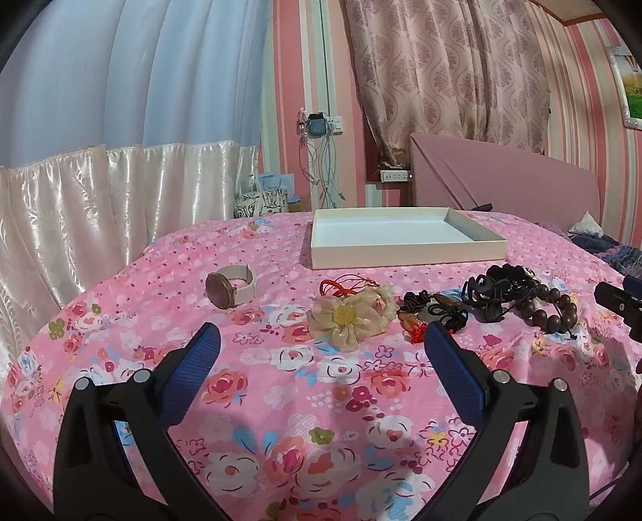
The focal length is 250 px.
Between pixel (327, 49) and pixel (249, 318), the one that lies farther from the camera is pixel (327, 49).
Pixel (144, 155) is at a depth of 42 centimeters.
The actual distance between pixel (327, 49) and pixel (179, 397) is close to 146 centimeters.
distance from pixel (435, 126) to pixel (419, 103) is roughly 16 centimeters
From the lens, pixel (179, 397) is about 7 centimeters away.
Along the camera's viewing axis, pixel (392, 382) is 16 centimeters out.
